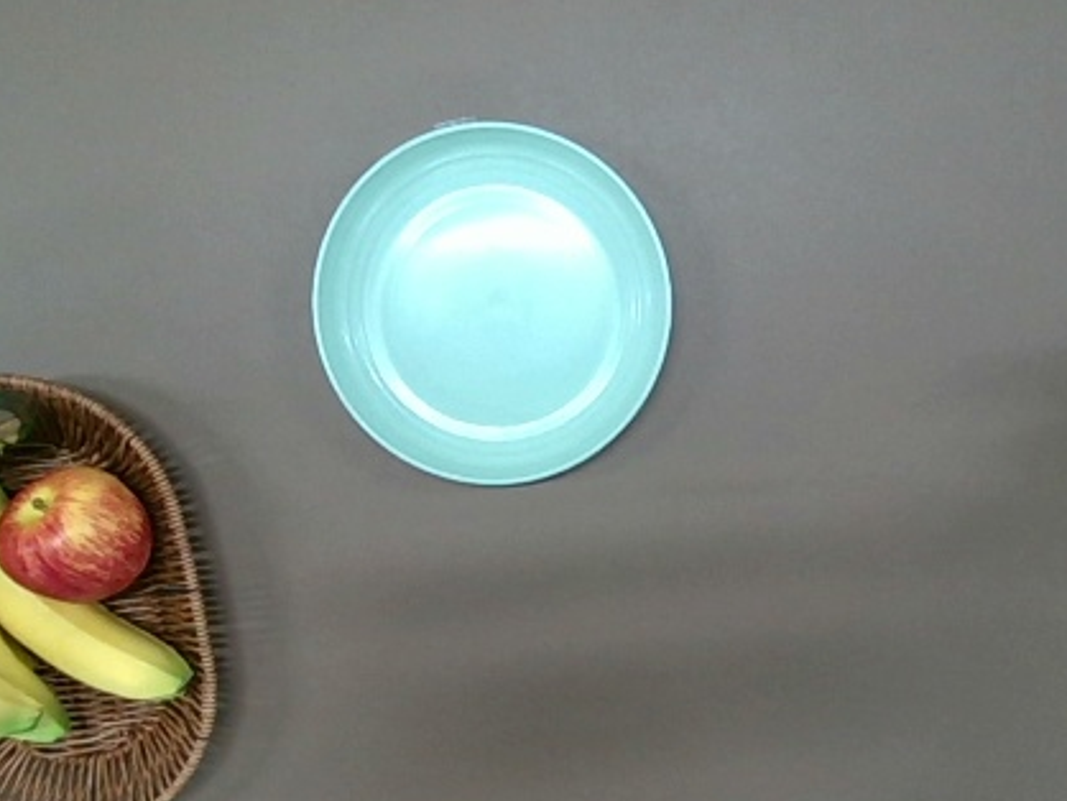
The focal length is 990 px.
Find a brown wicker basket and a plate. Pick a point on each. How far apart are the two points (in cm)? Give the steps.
Brown wicker basket: pixel (123, 761), depth ≈ 60.2 cm
Plate: pixel (493, 284), depth ≈ 56.1 cm
Difference in the image plane ≈ 36.5 cm
Depth difference = 60.2 − 56.1 = 4.1 cm
Straight-line distance = √(difference in the image plane² + depth difference²) = √(36.5² + 4.1²) = 36.7 cm
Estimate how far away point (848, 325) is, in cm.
56.4
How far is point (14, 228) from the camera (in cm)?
57.3
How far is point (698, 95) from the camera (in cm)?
54.9
